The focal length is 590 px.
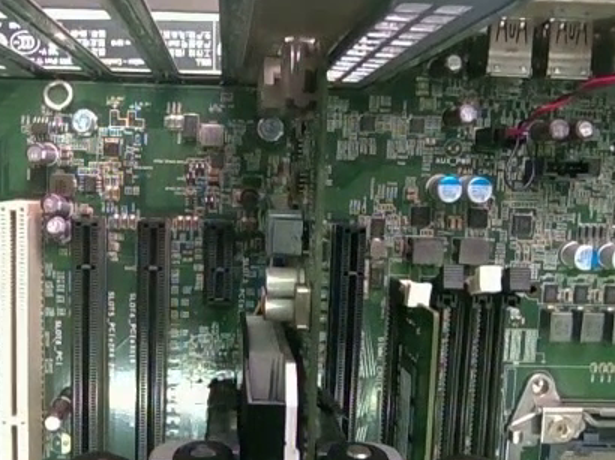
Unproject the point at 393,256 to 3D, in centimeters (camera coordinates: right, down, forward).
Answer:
(2.7, 0.9, 19.6)

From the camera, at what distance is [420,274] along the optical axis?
19.6cm

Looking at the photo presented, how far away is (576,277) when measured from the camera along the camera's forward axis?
0.673 feet

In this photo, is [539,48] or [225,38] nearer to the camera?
[225,38]

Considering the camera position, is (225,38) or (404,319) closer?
(225,38)

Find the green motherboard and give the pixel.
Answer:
(212,156)

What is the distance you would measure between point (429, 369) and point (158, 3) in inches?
4.83

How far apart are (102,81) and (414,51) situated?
9.9 centimetres

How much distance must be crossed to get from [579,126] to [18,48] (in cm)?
16.1

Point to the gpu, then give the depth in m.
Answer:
(270, 433), 0.125 m

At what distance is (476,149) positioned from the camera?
0.642ft

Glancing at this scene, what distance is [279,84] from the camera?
0.15 meters

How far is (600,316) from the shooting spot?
0.659ft

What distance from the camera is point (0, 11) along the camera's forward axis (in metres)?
0.10

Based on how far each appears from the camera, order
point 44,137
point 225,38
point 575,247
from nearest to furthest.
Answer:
point 225,38 < point 44,137 < point 575,247

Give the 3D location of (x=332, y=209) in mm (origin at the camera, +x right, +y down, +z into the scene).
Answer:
(8, -7, 191)

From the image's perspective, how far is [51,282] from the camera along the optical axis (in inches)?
7.11

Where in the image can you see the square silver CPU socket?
(602,454)

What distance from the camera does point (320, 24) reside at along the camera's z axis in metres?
0.11

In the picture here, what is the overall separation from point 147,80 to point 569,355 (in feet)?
0.54
